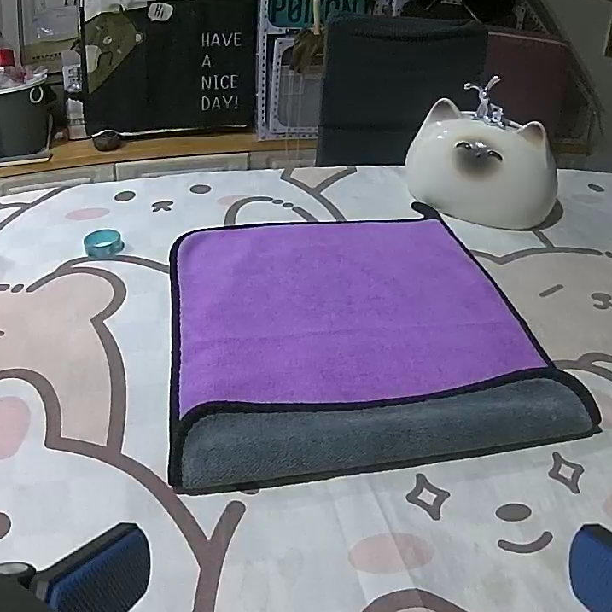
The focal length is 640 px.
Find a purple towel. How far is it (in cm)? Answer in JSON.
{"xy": [336, 314], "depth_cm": 52.3}
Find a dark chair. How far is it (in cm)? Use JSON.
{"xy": [405, 88], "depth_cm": 132.2}
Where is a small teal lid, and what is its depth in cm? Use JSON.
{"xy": [103, 243], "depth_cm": 57.5}
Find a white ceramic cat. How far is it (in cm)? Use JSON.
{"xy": [481, 177], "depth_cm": 65.2}
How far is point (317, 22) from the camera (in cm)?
192.6
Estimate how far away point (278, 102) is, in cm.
208.7
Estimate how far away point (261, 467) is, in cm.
38.8
